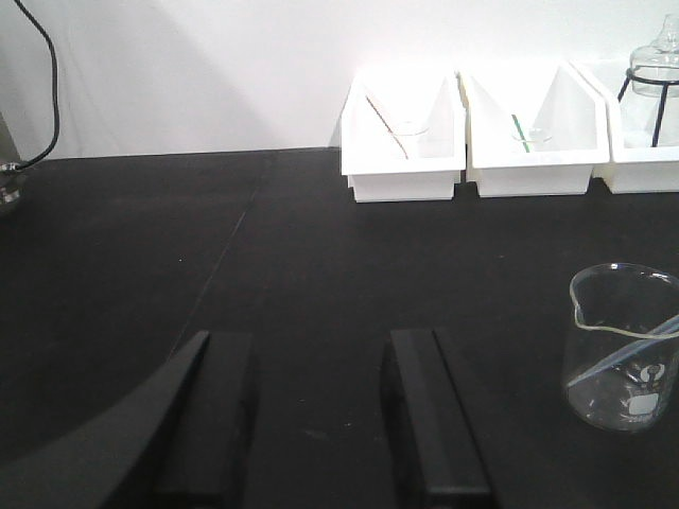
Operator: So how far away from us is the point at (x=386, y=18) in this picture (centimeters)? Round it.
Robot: 77 centimeters.
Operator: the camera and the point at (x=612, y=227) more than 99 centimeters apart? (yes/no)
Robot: No.
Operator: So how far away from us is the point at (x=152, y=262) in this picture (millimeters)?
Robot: 601 millimeters.
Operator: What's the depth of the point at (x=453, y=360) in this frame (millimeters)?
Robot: 103 millimeters.
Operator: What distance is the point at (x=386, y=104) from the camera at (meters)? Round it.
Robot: 0.82 meters.
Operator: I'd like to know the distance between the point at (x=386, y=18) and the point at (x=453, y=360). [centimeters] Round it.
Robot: 75 centimeters.
